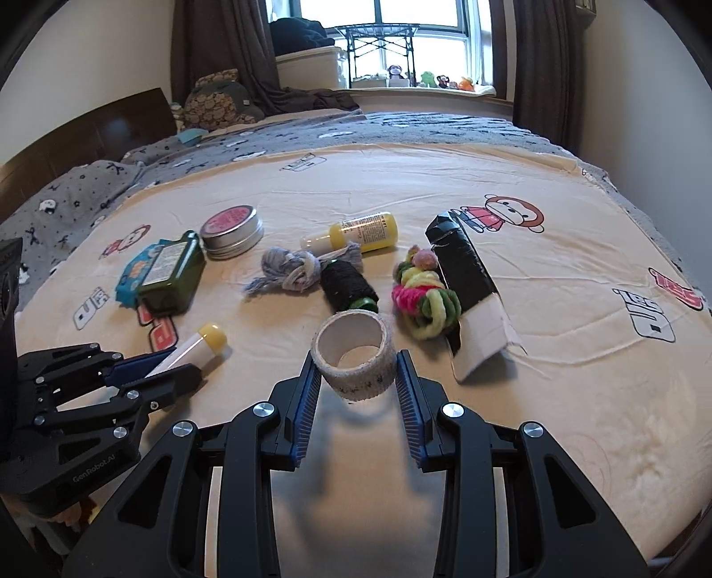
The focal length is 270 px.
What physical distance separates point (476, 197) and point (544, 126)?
1.407 m

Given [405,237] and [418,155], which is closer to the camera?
[405,237]

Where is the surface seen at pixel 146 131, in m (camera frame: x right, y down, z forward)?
(-1.222, -0.944, 1.040)

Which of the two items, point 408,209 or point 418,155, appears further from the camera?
point 418,155

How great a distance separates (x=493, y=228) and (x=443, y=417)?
234 mm

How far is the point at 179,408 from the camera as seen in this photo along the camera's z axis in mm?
135

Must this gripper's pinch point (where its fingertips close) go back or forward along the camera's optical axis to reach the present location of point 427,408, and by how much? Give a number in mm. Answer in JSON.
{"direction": "back", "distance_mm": 49}

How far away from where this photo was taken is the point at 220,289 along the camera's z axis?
21.9 centimetres

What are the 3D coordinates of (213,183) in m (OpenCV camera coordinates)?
(-0.291, -0.224, 0.478)

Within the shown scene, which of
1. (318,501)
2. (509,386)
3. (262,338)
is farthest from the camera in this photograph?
(262,338)

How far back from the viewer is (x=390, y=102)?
1322 mm

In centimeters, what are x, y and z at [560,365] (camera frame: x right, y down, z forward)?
(12.8, 4.6, 13.0)

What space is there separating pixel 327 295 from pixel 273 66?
1.741 meters

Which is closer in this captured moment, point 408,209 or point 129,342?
point 129,342

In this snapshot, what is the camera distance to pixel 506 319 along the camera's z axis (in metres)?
0.122

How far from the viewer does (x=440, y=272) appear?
0.165 meters

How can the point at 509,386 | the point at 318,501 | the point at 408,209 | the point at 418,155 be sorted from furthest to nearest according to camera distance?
the point at 418,155, the point at 408,209, the point at 509,386, the point at 318,501

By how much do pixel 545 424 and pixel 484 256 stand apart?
150 millimetres

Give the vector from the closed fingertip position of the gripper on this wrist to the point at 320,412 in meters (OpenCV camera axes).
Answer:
(-0.019, 0.026, 0.003)

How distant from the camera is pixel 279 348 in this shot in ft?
0.550

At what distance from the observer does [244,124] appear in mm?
1295

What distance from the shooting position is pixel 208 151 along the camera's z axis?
80.4 centimetres

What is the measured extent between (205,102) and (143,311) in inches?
66.66

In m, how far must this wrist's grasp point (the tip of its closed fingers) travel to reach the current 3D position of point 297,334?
0.061

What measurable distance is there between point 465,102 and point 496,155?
3.956 ft

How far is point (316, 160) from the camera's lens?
465mm

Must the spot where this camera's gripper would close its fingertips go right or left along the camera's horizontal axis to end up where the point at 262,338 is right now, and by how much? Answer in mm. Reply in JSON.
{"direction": "left", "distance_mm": 63}
